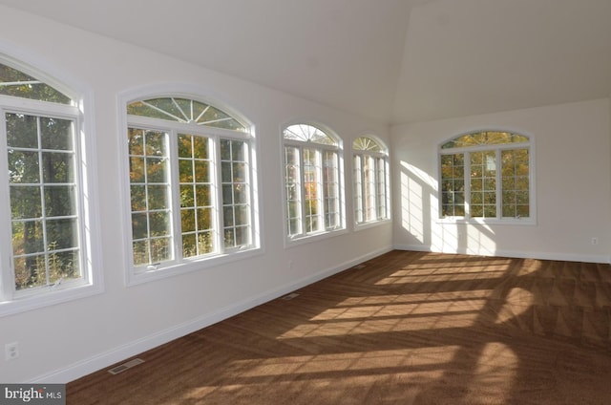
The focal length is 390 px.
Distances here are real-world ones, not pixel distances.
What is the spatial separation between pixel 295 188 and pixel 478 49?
11.7 feet

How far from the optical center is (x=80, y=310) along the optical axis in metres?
3.20

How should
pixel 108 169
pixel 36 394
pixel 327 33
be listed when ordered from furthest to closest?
pixel 327 33 → pixel 108 169 → pixel 36 394

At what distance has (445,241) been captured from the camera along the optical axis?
819 cm

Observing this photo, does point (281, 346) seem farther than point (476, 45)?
No

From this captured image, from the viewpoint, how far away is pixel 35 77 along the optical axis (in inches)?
120

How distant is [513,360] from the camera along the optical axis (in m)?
3.23

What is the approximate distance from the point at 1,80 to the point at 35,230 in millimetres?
1139

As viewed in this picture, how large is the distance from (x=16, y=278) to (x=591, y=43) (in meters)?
7.33

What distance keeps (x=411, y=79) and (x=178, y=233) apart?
16.5 ft

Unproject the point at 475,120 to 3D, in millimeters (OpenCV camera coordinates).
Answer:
(3362, -1610, 7723)

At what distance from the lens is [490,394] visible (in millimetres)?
2742

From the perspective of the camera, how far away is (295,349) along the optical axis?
3.62 meters

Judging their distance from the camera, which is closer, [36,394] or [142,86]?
[36,394]

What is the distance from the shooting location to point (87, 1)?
302 cm

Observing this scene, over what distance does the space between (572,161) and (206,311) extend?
21.6 feet

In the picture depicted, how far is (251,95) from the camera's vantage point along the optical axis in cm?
493

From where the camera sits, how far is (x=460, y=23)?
562cm

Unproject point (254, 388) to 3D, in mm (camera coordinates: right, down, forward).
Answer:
(-384, 1396, 2943)

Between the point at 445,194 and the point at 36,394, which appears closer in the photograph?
the point at 36,394

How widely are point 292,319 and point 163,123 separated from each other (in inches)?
99.5

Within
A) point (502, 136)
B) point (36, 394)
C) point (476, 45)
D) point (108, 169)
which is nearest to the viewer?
point (36, 394)

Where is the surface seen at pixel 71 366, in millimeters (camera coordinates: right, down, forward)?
(-1867, 1305, 3119)
